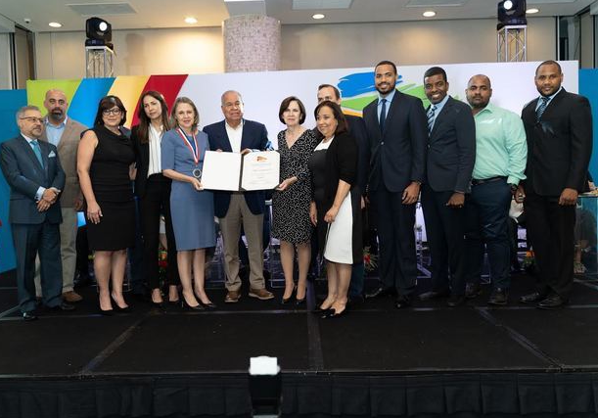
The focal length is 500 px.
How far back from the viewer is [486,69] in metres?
6.25

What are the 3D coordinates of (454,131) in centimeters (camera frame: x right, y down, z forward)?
(111, -55, 356)

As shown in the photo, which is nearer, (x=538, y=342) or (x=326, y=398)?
(x=326, y=398)

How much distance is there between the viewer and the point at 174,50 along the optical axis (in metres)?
9.81

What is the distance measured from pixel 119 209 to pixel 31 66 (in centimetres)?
783

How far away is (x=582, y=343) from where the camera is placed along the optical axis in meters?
2.86

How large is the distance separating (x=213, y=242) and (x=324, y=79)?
337cm

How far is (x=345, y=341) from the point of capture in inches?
116

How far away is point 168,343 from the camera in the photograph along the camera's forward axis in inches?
118

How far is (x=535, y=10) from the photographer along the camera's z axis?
29.4 feet

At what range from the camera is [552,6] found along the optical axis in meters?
8.77

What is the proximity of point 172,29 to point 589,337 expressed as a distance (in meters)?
9.02

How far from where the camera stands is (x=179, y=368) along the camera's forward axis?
2552mm

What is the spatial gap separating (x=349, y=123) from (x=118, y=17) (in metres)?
6.78

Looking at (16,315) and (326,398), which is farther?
(16,315)

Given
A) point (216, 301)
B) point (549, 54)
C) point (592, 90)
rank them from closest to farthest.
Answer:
point (216, 301)
point (592, 90)
point (549, 54)

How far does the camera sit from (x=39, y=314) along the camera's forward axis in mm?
3806

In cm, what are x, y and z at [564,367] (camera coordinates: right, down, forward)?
(131, 78, 247)

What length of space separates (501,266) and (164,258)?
2.98 meters

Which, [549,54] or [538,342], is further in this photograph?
[549,54]

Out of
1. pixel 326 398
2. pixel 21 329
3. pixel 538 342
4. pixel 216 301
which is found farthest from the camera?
pixel 216 301

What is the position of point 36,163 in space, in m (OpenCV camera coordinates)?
(-1.91, -0.33, 3.64)

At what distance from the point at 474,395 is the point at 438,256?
1.58 meters
